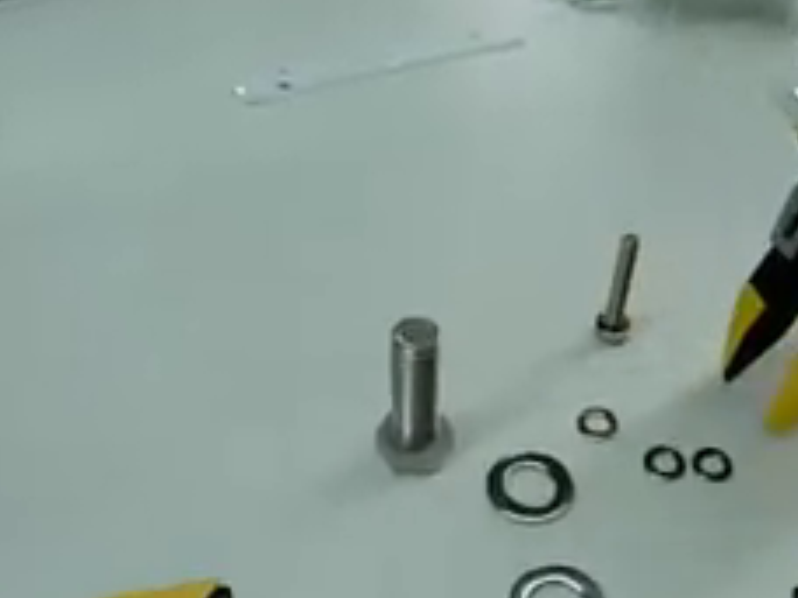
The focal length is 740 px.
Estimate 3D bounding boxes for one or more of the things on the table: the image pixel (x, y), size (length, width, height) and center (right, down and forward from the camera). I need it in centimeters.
large metal bolt: [414, 435]; [3.0, 1.8, 6.6]; [0.7, 4.1, 29.1] cm

